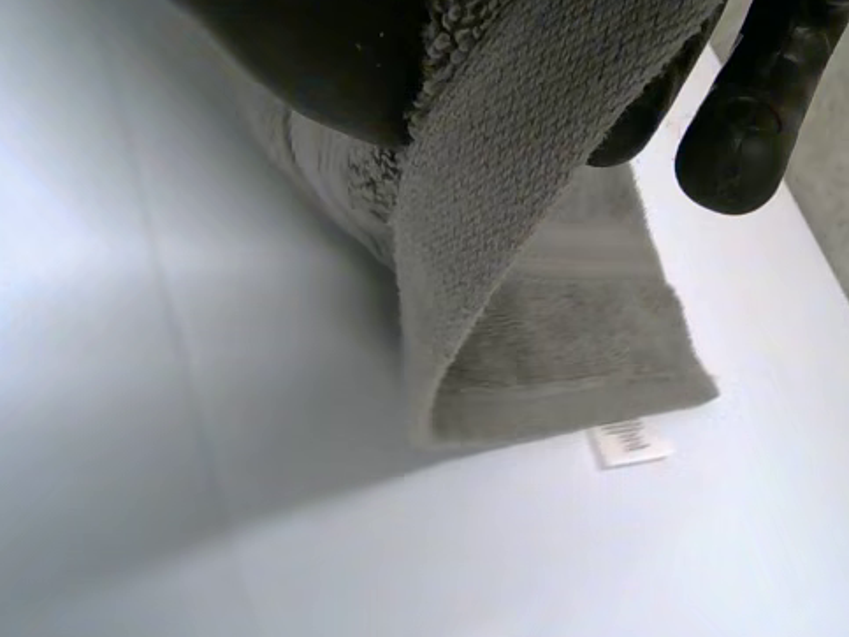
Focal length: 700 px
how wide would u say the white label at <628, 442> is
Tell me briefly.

Width-wise, the white label at <628, 442> comes in at 2.1 cm.

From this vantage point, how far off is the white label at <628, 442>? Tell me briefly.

The white label at <628, 442> sits 33.2 cm from the camera.

